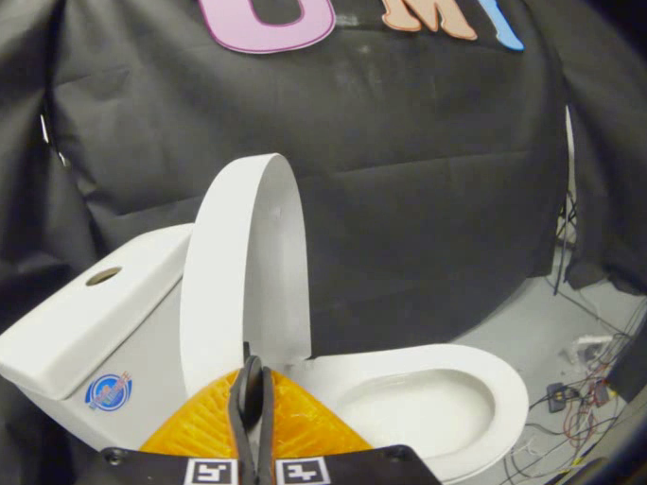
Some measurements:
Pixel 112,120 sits 48.6cm from the camera.
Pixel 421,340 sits 91.0cm from the camera.
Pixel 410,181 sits 69.2cm from the camera.
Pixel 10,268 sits 26.2cm from the camera.
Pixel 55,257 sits 37.0cm from the camera.
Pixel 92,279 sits 27.1cm from the camera.
